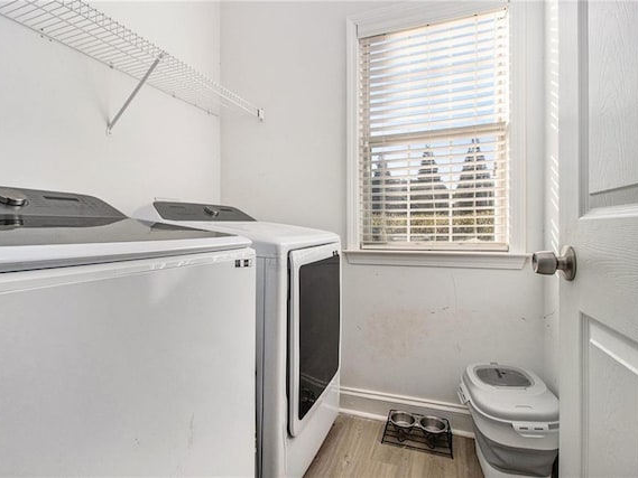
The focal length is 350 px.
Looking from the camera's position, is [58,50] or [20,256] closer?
[20,256]

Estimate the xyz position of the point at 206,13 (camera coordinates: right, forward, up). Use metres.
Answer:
(-0.70, 2.16, 1.41)

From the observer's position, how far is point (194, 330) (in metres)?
0.78

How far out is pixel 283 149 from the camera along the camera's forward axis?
7.12 ft

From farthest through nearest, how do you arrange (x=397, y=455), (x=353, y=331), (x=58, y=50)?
(x=353, y=331) > (x=397, y=455) > (x=58, y=50)

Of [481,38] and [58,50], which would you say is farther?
[481,38]

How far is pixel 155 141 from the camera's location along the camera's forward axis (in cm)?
178

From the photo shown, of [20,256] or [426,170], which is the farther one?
[426,170]

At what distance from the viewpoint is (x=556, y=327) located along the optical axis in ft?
5.06

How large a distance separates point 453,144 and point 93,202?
1.68 meters

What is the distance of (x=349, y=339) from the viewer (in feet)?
6.75

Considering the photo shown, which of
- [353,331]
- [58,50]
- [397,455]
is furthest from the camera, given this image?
[353,331]

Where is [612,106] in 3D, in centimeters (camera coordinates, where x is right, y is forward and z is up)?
(50, 61, 23)

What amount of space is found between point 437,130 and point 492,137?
273 mm

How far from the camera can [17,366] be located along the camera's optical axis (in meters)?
0.46

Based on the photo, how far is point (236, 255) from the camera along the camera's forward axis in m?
0.94

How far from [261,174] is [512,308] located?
5.26ft

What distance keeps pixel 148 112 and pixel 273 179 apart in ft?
2.56

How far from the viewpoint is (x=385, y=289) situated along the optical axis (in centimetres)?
197

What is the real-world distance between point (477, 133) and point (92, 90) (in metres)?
1.82

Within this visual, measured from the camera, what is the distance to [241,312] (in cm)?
97

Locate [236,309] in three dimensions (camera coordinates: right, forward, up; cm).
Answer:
(-23, 94, -19)

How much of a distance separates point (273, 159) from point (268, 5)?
3.17 ft
